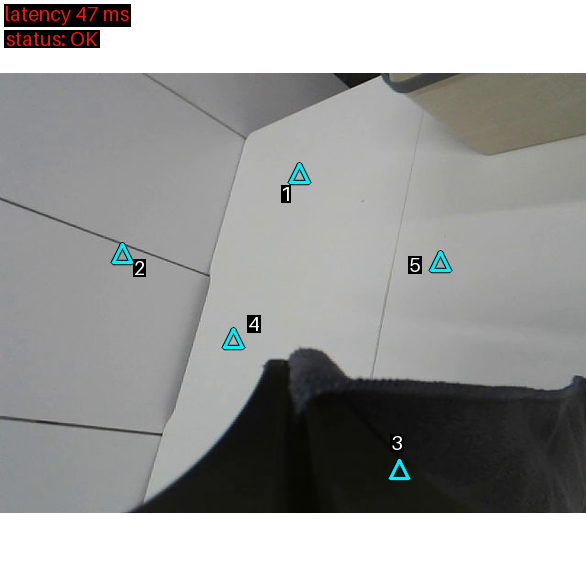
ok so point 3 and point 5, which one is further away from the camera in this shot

Seen from the camera, of point 3 and point 5 the further one is point 5.

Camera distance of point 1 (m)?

Along the camera's viewing axis, point 1 is 1.036 metres out.

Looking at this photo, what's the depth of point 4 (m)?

Along the camera's viewing axis, point 4 is 1.030 metres out.

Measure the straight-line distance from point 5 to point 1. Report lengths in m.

The distance from point 5 to point 1 is 0.465 metres.

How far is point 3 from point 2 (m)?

Taking depth into account, point 3 and point 2 are 1.098 metres apart.

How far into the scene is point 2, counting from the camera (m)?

From the viewpoint of this photo, point 2 is 1.083 metres away.

